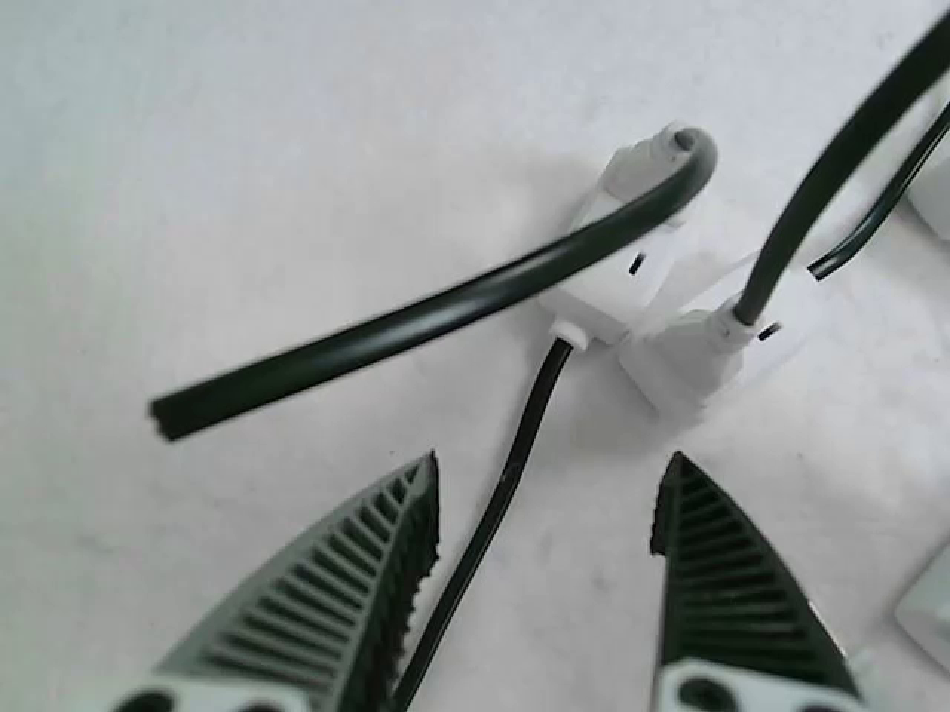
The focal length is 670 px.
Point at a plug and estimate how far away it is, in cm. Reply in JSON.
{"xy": [698, 356], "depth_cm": 16.8}
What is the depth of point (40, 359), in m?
0.199
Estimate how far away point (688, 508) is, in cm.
11.2
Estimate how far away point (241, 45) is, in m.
0.230
